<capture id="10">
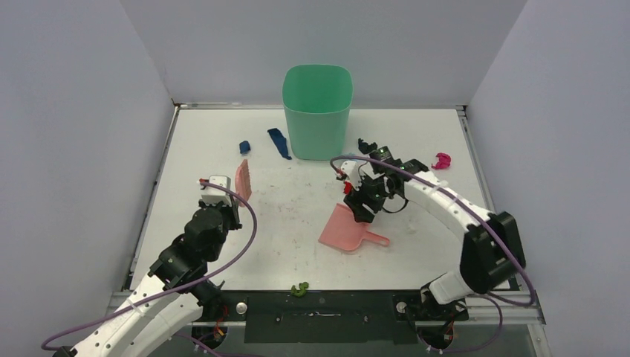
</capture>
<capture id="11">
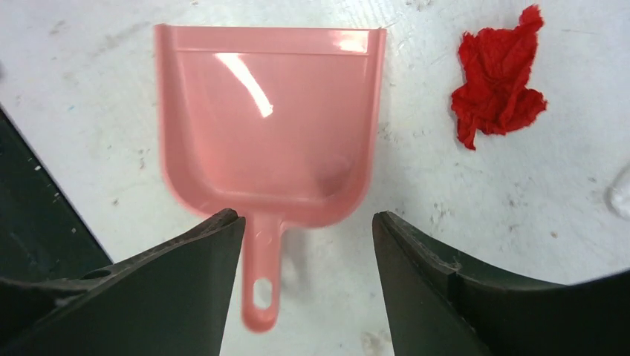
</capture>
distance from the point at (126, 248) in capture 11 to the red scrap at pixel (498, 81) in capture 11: 306 millimetres
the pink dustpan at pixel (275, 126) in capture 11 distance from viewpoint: 224 millimetres
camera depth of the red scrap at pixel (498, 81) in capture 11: 194 millimetres
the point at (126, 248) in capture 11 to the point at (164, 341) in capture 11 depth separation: 198 millimetres
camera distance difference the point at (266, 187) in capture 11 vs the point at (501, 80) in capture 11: 47 millimetres
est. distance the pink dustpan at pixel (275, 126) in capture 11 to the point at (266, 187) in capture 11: 46 millimetres
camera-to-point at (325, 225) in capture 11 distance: 231 millimetres
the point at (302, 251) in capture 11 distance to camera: 257 millimetres
